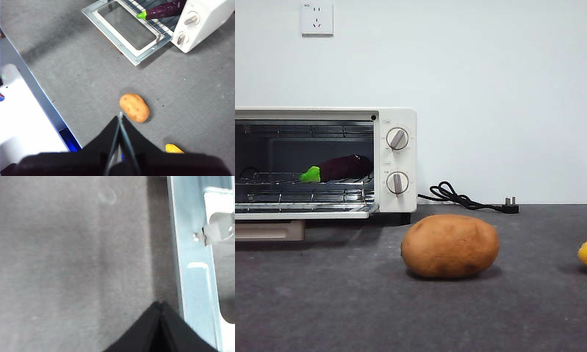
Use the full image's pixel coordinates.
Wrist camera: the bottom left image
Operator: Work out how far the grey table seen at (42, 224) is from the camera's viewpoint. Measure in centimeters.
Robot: About 22.6 cm.
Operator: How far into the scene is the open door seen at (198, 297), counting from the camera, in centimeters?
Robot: About 20.5 cm.
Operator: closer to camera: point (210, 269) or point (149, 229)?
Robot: Point (210, 269).
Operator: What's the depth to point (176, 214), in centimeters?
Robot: About 20.8 cm.
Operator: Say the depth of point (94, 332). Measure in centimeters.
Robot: About 22.9 cm.
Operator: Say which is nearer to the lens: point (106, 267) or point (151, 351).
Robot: Point (151, 351).
